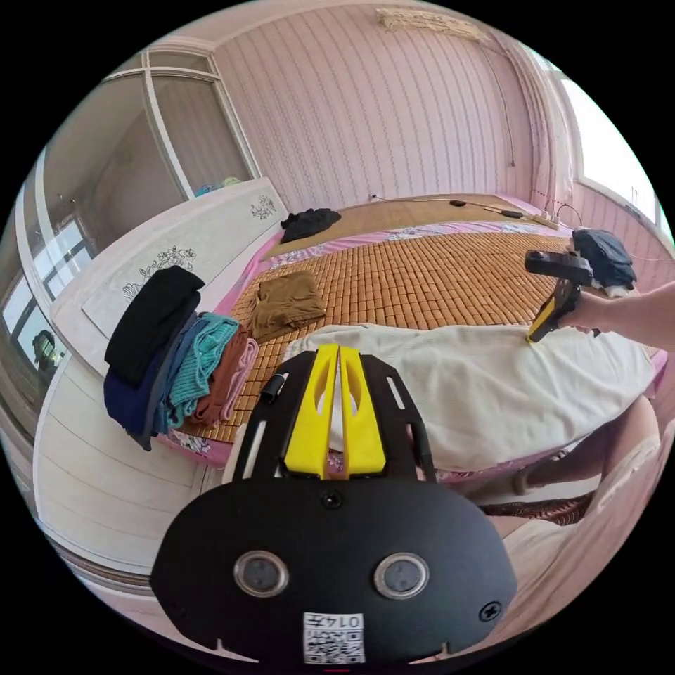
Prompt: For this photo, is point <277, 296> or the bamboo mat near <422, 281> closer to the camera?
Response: I'd say the bamboo mat near <422, 281>.

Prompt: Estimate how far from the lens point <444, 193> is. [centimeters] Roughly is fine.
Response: Depth: 129 centimeters.

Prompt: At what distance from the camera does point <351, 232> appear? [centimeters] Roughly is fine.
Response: 98 centimeters.

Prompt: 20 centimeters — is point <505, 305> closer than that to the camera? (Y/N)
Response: N

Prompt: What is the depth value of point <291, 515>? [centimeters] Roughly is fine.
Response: About 4 centimeters from the camera.

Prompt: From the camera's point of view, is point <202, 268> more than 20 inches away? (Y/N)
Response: Y

